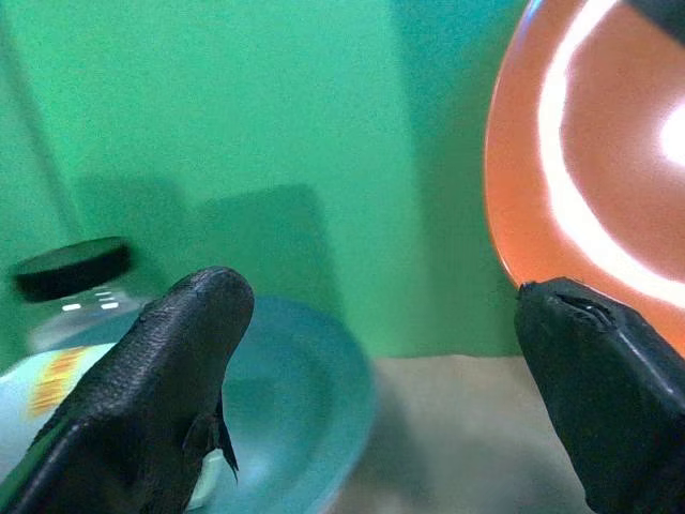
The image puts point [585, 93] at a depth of 22 cm.
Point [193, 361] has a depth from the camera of 7 cm.
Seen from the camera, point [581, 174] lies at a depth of 22 cm.
